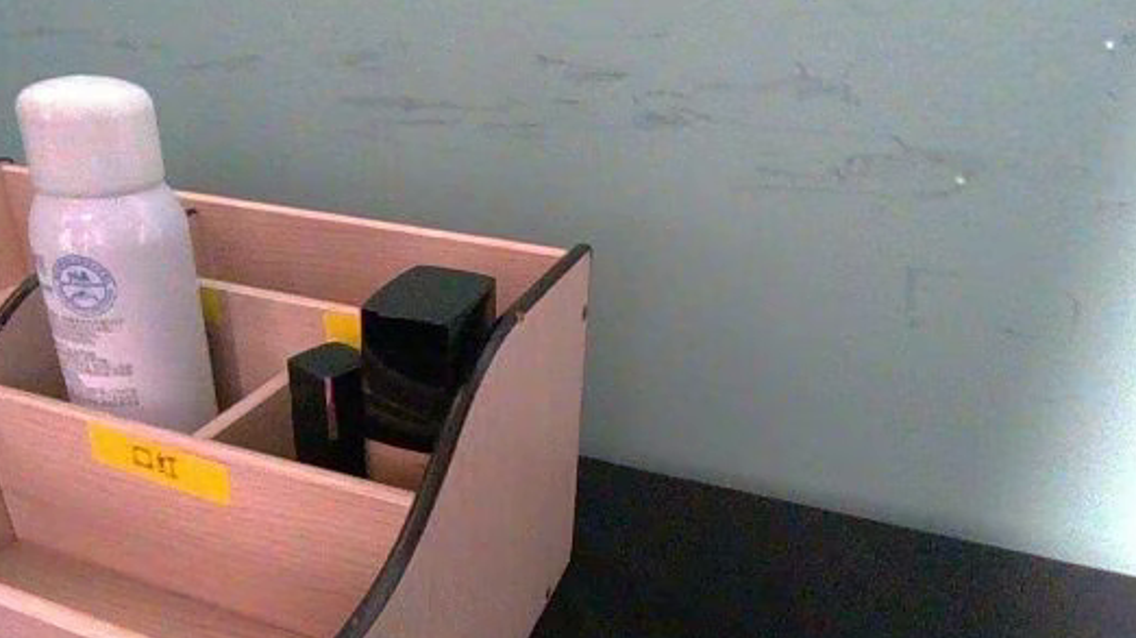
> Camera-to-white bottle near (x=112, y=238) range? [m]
about 0.242 m
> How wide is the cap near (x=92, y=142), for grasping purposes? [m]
about 0.035 m
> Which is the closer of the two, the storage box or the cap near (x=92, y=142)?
the cap
